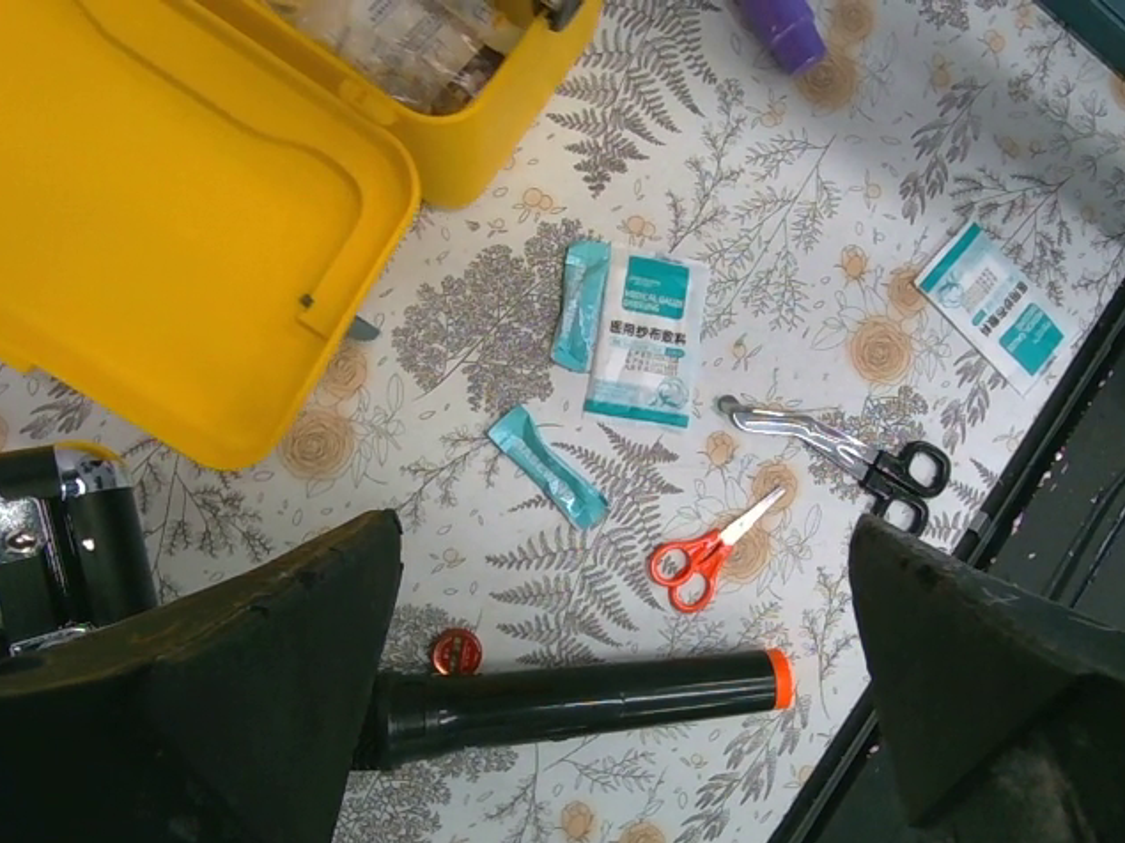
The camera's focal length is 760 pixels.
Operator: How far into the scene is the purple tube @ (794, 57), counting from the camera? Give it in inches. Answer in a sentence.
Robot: The purple tube @ (794, 57) appears at a camera distance of 17.2 in.
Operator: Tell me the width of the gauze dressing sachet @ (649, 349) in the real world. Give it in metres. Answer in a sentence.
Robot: The width of the gauze dressing sachet @ (649, 349) is 0.059 m.
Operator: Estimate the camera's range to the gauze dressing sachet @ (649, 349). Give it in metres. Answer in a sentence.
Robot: The gauze dressing sachet @ (649, 349) has a depth from the camera of 0.432 m.
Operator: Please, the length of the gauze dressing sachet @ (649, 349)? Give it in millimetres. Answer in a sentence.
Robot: Physically, the gauze dressing sachet @ (649, 349) is about 95 mm in length.
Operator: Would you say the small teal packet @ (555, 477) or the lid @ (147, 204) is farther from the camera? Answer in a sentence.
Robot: Comparing the small teal packet @ (555, 477) with the lid @ (147, 204), the object at greater depth is the small teal packet.
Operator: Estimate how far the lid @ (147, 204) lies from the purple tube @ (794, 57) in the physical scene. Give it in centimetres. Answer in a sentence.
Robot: Between the purple tube @ (794, 57) and the lid @ (147, 204), the distance is 34.4 cm.
